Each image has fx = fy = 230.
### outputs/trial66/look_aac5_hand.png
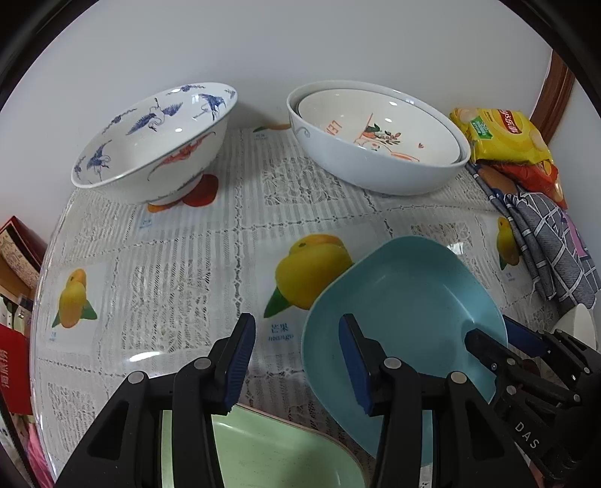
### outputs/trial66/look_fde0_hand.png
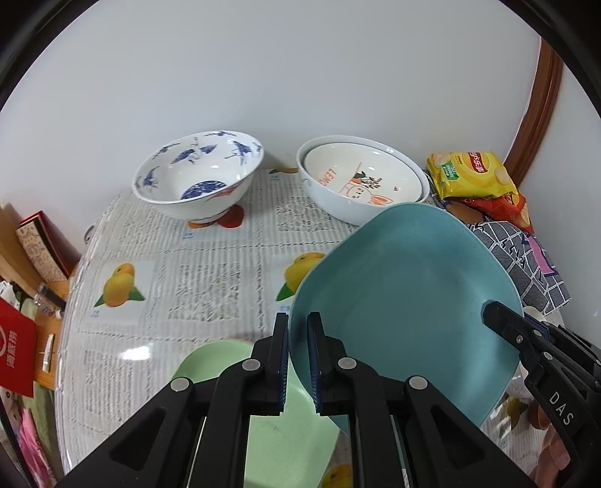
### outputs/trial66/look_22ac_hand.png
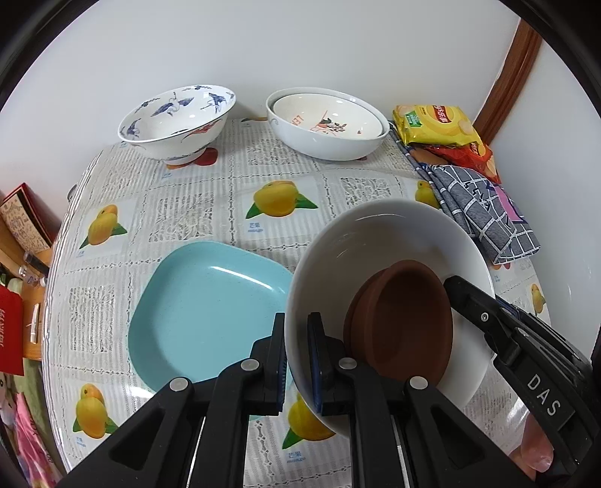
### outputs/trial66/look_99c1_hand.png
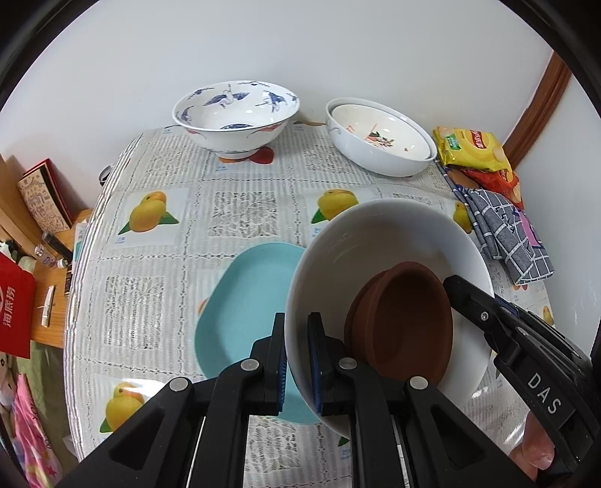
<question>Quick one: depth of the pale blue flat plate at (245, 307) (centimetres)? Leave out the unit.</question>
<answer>20.1</answer>
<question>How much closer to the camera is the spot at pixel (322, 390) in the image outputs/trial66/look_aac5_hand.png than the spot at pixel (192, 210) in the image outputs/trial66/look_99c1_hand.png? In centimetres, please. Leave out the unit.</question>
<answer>14.4</answer>
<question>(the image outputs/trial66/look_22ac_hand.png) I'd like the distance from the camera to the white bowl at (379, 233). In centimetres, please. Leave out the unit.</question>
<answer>12.1</answer>
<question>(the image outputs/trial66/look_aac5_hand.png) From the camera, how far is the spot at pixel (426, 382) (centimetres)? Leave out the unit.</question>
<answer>6.7</answer>
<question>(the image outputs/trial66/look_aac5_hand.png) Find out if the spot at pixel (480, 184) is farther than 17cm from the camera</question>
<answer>Yes.</answer>
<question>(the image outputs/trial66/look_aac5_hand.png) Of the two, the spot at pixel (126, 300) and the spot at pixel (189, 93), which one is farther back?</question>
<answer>spot at pixel (189, 93)</answer>
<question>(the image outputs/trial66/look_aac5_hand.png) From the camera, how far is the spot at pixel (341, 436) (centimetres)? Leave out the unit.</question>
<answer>11.6</answer>
